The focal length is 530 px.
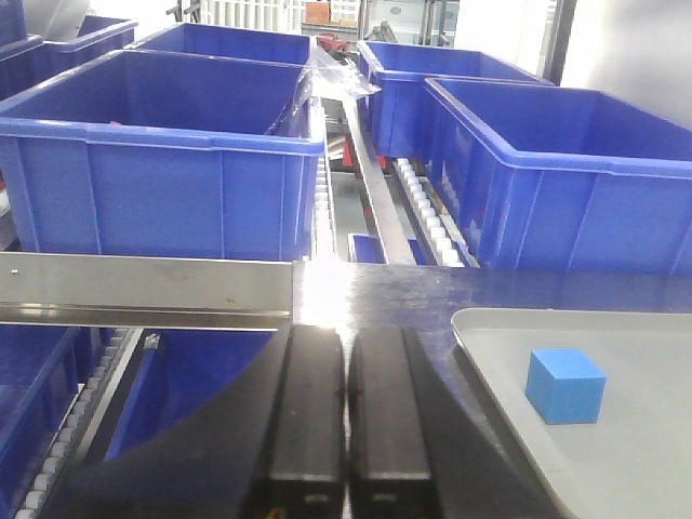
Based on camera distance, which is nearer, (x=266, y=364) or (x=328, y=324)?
(x=266, y=364)

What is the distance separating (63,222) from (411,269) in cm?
38.7

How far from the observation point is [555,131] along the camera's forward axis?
1.024m

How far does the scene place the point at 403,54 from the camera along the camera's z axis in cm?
124.3

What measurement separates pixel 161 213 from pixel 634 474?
48.9cm

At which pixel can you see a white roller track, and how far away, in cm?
(433, 223), 79.7 cm

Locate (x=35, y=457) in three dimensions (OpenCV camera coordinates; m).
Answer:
(-0.534, 0.398, 0.969)

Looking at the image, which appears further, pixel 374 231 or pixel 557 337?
pixel 374 231

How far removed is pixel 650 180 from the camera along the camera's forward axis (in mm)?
624

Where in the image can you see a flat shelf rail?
(147,291)

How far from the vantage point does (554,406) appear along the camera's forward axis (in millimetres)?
353

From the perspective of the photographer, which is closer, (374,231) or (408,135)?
(374,231)

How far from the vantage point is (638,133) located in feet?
2.844

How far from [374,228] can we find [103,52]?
2.600 feet

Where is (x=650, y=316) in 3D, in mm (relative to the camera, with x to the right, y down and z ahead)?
(299, 76, 510)

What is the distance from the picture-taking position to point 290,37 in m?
1.274

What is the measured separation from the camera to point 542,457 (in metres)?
0.336

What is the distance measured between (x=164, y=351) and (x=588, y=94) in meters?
0.989

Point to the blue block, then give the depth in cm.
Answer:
(564, 384), 34.7 cm

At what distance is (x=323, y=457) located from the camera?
7.9cm
